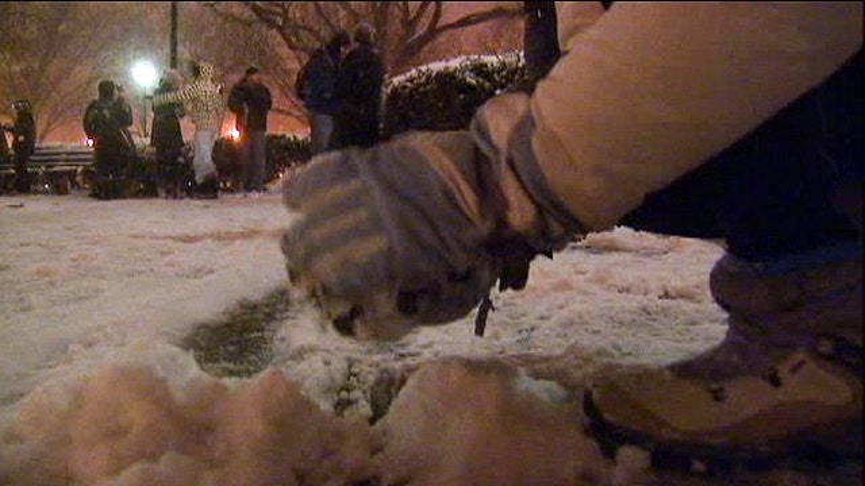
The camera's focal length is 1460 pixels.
Going straight from the glove cuff at pixel 519,177 to the brown hiking boot at pixel 752,378 covers 23.6 cm.
Going straight from the spot at pixel 618,64 to the spot at pixel 858,328 covers 26.3 cm.
Going straight from the spot at pixel 846,416 to the spot at pixel 435,297 covers 31.7 cm.
The spot at pixel 846,416 has a depth from the camera of 107.4 cm.
